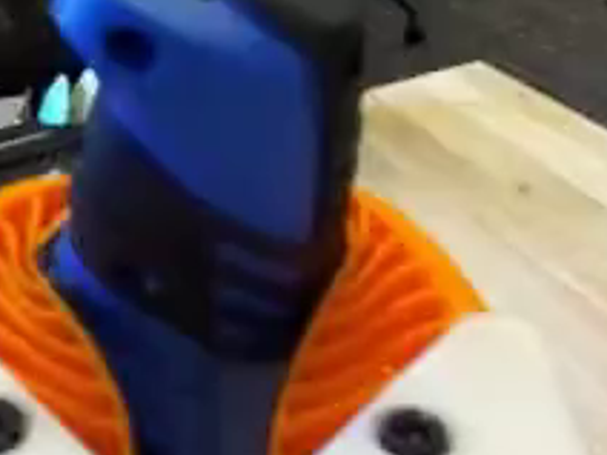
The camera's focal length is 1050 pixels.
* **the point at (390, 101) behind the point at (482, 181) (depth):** 150 millimeters
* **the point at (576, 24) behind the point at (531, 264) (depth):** 2851 millimeters
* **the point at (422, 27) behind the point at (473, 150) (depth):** 2751 millimeters
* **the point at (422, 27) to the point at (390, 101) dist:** 2734 millimeters
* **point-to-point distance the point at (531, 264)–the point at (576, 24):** 3035 millimeters
